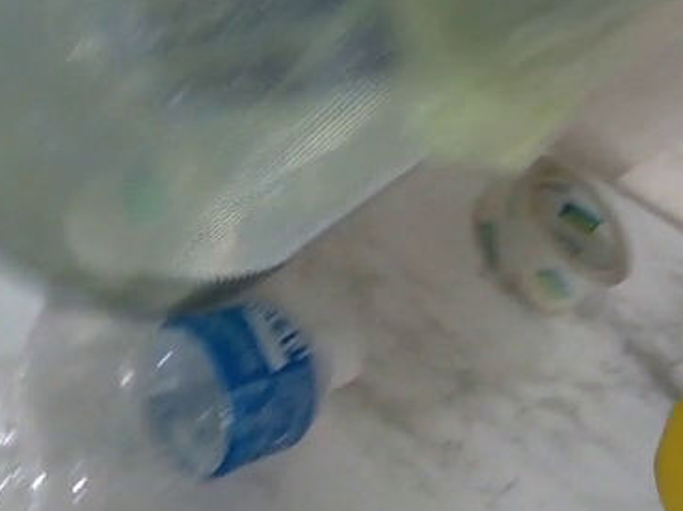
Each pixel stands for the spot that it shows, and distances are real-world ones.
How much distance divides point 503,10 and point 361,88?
0.045m

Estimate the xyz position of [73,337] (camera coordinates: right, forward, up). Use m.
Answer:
(-0.114, 0.304, -0.035)

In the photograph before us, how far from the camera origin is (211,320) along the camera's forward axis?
28.7 cm

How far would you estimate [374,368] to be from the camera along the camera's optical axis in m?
0.399

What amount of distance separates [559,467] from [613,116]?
1.008 feet

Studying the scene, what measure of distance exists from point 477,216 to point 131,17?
1.210 ft

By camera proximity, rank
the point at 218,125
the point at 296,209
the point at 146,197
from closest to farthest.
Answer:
the point at 218,125
the point at 146,197
the point at 296,209

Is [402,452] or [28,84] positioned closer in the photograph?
[28,84]

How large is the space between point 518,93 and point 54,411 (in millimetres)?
212

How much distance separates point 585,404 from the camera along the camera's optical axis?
19.50 inches

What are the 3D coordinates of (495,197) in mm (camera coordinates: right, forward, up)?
(105, 509, 40)

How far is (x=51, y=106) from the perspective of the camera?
8.51 inches

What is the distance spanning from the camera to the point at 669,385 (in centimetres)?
56.7

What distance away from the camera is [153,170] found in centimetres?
23.1

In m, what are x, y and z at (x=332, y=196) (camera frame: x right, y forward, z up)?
(-0.004, 0.263, 0.022)

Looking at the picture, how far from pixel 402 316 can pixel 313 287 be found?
0.205 ft

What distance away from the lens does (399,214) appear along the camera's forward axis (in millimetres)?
474

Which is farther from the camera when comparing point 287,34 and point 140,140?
point 140,140

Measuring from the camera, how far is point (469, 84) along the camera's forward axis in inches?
7.35

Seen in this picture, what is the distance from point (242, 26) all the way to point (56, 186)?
4.20 inches

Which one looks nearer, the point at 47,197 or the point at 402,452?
the point at 47,197

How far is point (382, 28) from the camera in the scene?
170 millimetres

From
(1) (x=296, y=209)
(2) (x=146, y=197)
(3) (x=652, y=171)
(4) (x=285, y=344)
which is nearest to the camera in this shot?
(2) (x=146, y=197)
